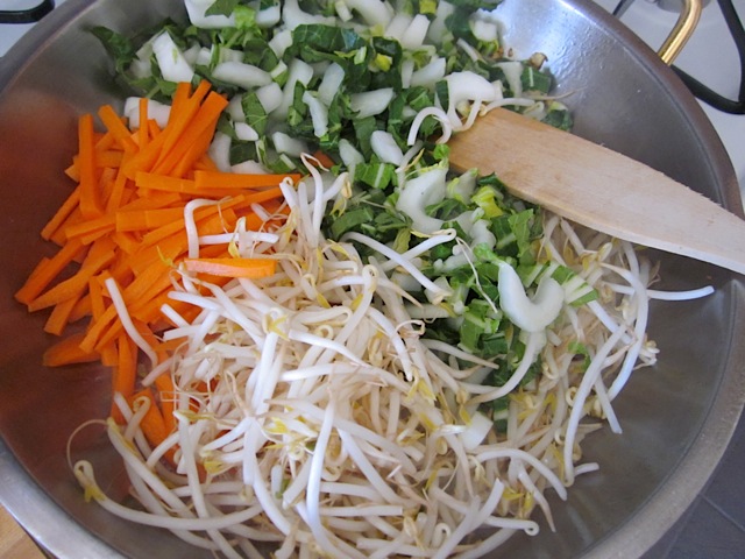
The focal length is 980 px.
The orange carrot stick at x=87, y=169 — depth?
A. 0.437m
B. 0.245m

A.

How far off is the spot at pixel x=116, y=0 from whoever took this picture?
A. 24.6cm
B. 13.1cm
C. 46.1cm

C.

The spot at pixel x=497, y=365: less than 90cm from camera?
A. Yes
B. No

A.

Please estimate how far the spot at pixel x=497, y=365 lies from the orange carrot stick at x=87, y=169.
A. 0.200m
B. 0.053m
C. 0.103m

A.

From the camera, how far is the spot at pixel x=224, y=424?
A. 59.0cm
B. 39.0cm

B.

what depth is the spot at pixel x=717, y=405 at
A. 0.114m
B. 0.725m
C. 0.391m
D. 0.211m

C.

